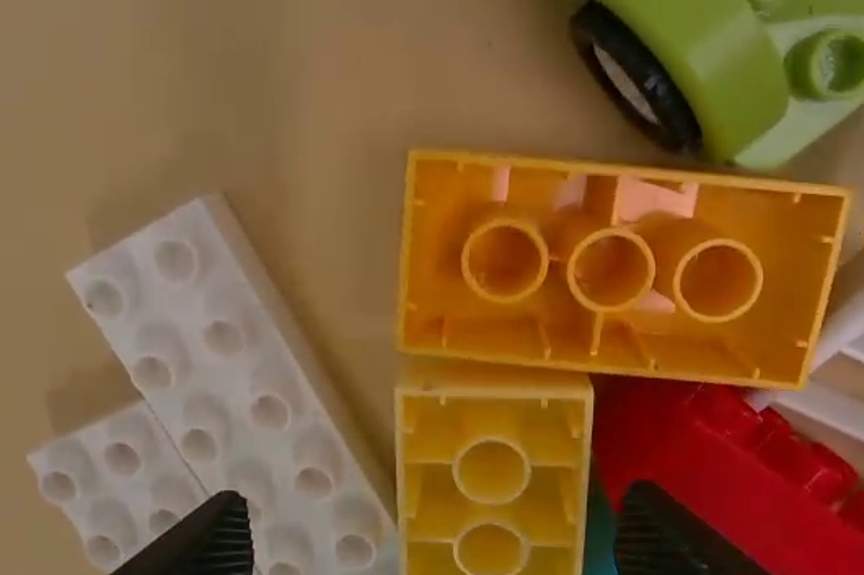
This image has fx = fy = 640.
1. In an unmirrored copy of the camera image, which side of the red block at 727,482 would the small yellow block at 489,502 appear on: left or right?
left
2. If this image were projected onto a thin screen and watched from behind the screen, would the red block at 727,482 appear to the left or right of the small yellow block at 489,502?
left
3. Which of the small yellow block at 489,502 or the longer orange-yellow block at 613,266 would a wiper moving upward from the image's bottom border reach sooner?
the small yellow block
